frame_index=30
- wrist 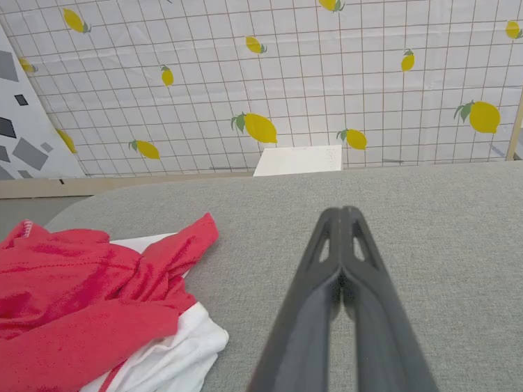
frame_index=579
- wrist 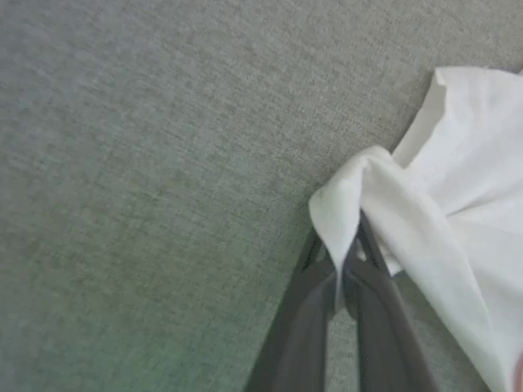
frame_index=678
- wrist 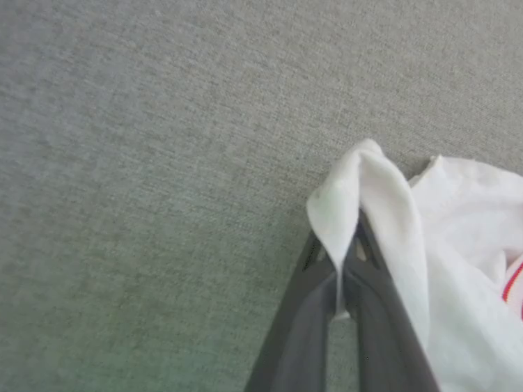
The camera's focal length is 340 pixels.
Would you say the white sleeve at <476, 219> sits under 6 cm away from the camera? Nope
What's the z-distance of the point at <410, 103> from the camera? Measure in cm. 14.3 cm
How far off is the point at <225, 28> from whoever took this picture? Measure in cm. 13.0 cm
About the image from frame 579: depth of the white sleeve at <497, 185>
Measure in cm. 11.8 cm
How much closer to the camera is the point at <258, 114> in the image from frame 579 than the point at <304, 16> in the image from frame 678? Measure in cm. 3.3 cm
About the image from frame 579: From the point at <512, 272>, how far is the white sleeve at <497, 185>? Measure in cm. 3.4 cm
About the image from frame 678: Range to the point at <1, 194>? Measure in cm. 10.5 cm
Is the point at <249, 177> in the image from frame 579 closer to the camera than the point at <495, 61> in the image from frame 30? Yep
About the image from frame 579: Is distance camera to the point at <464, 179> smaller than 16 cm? Yep
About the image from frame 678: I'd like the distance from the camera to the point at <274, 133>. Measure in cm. 12.6 cm
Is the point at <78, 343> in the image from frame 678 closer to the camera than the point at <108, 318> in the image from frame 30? Yep
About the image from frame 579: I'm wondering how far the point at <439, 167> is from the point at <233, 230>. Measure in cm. 7.4 cm
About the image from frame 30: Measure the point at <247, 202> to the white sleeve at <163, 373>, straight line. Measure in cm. 21.0 cm
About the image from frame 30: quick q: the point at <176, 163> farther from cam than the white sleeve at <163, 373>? Yep
